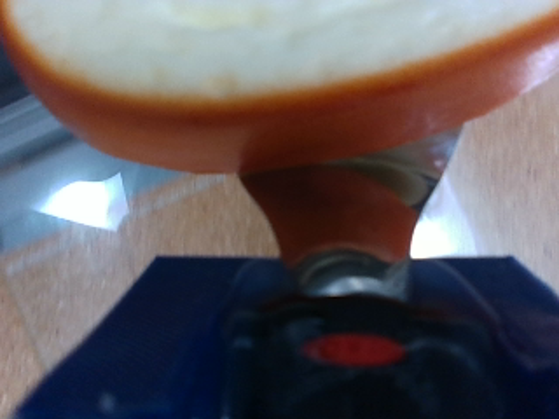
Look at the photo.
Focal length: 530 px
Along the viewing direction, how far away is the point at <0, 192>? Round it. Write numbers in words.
eighteen centimetres
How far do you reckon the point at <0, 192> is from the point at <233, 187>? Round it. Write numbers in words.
ten centimetres
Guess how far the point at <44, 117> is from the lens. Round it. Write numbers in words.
sixteen centimetres
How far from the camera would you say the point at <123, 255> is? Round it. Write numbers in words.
twenty-five centimetres
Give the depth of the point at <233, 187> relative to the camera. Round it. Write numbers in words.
twenty-five centimetres
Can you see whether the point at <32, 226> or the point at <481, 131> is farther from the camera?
the point at <481, 131>
